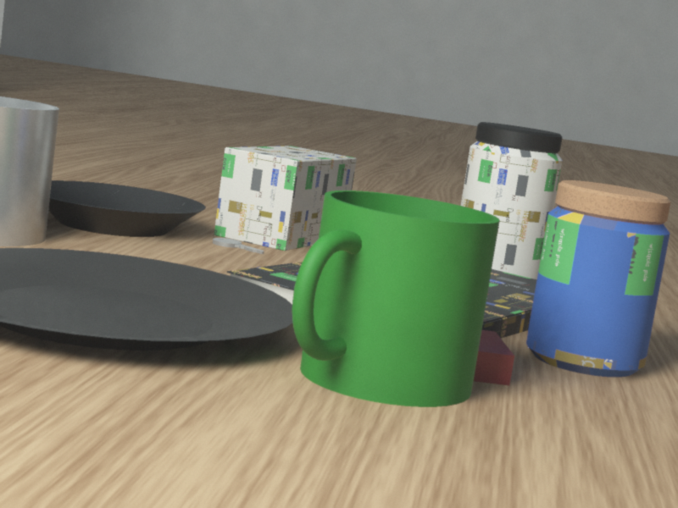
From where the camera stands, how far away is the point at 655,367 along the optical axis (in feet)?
2.496

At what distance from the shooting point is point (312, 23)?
3.599m

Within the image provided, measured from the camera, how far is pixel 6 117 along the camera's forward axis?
824 millimetres

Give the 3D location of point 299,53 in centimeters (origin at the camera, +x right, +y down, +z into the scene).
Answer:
(-11.5, -58.4, 361.7)

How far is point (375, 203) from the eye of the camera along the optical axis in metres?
0.662

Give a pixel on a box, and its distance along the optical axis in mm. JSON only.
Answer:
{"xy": [278, 194], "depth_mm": 982}

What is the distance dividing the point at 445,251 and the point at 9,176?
1.216 feet

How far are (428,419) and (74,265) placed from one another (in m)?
0.277

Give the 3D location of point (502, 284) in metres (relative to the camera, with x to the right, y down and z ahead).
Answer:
(0.118, 0.022, 0.893)

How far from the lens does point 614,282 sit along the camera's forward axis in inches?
27.54

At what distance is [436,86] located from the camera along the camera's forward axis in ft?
11.721

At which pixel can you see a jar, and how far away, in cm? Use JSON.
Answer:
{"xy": [599, 278], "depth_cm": 70.0}

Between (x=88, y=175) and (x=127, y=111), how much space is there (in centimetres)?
96.4

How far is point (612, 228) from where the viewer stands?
0.696 meters

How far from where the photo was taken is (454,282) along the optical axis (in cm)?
59.2

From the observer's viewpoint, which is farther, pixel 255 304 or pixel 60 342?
pixel 255 304

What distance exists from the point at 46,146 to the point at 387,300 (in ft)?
1.183

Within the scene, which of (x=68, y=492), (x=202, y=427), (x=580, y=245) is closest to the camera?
(x=68, y=492)
